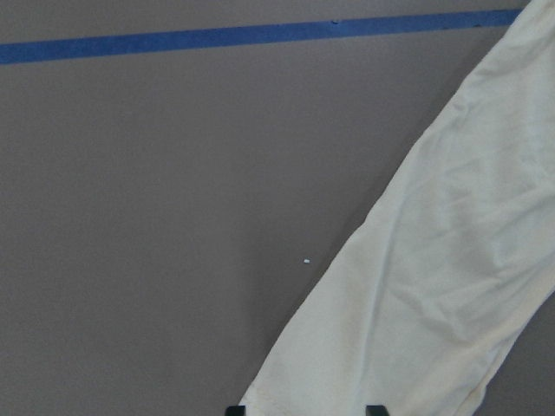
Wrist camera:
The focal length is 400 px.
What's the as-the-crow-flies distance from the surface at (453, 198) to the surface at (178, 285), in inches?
5.7 in
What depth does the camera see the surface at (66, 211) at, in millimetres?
177 mm
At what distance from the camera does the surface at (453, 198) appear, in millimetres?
210 mm
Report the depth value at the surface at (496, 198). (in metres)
0.215 m
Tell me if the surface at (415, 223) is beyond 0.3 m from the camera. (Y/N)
N
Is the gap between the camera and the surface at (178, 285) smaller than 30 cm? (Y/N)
Y
